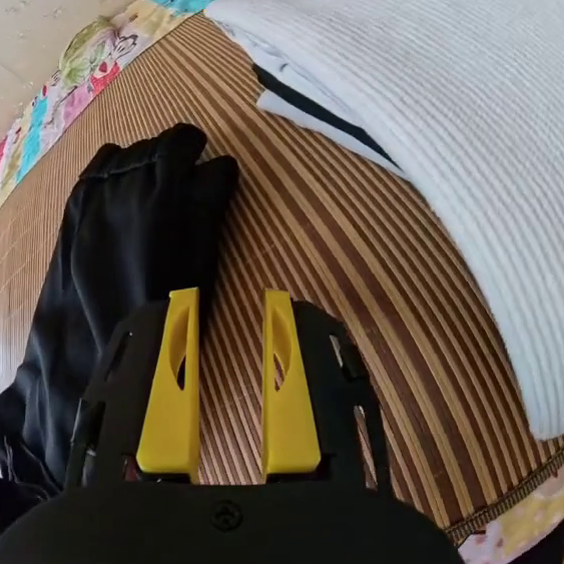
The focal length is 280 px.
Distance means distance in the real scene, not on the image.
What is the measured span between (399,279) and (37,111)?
1.243m

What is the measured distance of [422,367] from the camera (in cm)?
15.7

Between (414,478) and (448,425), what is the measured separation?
37mm

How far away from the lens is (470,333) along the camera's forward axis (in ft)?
0.507

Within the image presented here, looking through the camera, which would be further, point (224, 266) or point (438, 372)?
point (224, 266)

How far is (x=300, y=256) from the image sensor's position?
0.202 meters

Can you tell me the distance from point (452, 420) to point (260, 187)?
0.715 feet

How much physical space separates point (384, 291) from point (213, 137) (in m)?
0.227

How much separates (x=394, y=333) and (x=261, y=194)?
0.147m

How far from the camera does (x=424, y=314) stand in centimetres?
16.7

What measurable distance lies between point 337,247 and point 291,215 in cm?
4.5

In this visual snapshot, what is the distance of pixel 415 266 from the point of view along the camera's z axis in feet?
0.582

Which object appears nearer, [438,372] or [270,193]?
[438,372]

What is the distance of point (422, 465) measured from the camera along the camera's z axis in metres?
0.137

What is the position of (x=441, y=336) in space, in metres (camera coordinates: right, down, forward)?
(0.099, 0.031, 0.160)

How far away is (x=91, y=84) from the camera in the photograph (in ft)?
1.669

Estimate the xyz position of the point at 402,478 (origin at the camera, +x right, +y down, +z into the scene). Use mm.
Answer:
(77, 113, 138)

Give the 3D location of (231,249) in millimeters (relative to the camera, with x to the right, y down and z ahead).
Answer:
(-39, -26, 221)

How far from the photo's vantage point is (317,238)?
20.3cm

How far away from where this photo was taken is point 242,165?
0.806ft
